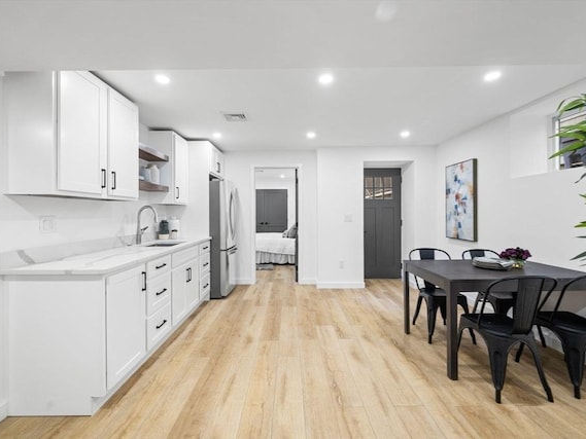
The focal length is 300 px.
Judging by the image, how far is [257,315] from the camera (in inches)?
146

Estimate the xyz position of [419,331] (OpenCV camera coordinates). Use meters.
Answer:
(1.36, 1.20, 3.20)

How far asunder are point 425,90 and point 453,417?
263 cm

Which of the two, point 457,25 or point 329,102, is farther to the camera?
point 329,102

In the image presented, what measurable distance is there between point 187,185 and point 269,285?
2195 millimetres

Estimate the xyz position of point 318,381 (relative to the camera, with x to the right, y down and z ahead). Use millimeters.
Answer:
(192, 1229, 2243)

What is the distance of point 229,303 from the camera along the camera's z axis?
4192mm

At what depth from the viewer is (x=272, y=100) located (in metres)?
2.95

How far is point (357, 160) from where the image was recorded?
5089 millimetres

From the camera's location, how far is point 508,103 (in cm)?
315

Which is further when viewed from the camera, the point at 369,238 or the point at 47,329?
the point at 369,238

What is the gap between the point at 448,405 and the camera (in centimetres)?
198

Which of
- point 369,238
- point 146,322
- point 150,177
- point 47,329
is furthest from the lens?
point 369,238

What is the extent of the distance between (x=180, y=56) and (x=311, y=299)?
3559 millimetres

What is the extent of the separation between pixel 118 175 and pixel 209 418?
2.08m

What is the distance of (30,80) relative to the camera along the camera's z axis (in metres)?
1.88

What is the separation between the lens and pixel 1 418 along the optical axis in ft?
5.98

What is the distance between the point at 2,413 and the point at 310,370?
80.1 inches

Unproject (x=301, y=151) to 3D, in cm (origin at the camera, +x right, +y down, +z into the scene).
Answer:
(14, -122, 534)

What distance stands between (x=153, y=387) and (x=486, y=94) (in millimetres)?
3874

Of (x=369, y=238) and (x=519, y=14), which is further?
(x=369, y=238)

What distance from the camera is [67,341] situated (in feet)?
6.10

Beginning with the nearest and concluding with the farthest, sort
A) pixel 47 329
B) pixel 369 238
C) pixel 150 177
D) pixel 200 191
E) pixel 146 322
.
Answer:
pixel 47 329, pixel 146 322, pixel 150 177, pixel 200 191, pixel 369 238
